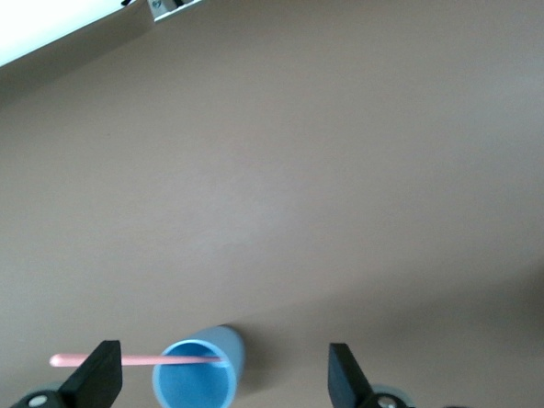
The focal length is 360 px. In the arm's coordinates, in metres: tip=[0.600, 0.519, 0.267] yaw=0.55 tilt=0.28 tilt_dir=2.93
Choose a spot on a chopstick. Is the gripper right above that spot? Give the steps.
Chopstick: at (144, 360)
Where the gripper would land: (287, 288)
Offset right in the picture: about -0.120 m
Offset up in the picture: about -0.053 m
Picture right, in the arm's axes = (cos(yaw), sin(yaw)) = (cos(0.55), sin(0.55)) = (0.853, 0.523)
Picture up, in the arm's axes = (-sin(yaw), cos(yaw)) = (-0.523, 0.853)
Move = offset right * picture right + offset up * picture up = -0.120 * (0.853, 0.523) + (-0.053) * (-0.523, 0.853) = (-0.075, -0.108) m
Goal = tip + move = (0.600, 0.519) + (-0.075, -0.108) = (0.525, 0.411) m
Length of the move = sqrt((-0.075)^2 + (-0.108)^2) = 0.131 m
Lined up (within 0.02 m)? 0.131 >= 0.02, so no
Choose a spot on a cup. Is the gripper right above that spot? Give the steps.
Cup: at (198, 383)
Where the gripper would land: (287, 288)
Offset right in the picture: about -0.093 m
Offset up in the picture: about -0.097 m
Picture right, in the arm's axes = (cos(yaw), sin(yaw)) = (cos(0.55), sin(0.55)) = (0.853, 0.523)
Picture up, in the arm's axes = (-sin(yaw), cos(yaw)) = (-0.523, 0.853)
Move = offset right * picture right + offset up * picture up = -0.093 * (0.853, 0.523) + (-0.097) * (-0.523, 0.853) = (-0.029, -0.131) m
Goal = tip + move = (0.600, 0.519) + (-0.029, -0.131) = (0.571, 0.388) m
Length of the move = sqrt((-0.029)^2 + (-0.131)^2) = 0.134 m
Lined up (within 0.02 m)? 0.134 >= 0.02, so no
